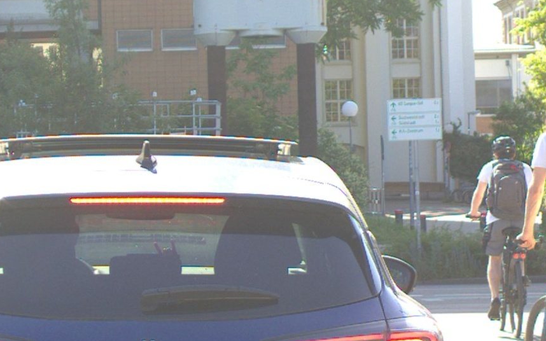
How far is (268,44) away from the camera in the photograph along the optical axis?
6731 cm

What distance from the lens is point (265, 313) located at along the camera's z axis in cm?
545

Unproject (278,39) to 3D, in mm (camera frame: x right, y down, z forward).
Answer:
(176, -4037, 67649)

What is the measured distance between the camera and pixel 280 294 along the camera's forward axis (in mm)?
5292

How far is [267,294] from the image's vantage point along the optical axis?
5.40 m

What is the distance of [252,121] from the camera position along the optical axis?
63908 millimetres

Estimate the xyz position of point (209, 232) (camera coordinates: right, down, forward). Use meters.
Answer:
(-0.16, 0.16, 5.60)

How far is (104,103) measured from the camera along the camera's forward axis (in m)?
41.0

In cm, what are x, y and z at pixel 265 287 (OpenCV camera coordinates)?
(-2, 29, 538)

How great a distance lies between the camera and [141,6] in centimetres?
7941

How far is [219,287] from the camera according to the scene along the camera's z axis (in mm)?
5448

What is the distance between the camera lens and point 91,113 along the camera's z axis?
40992mm
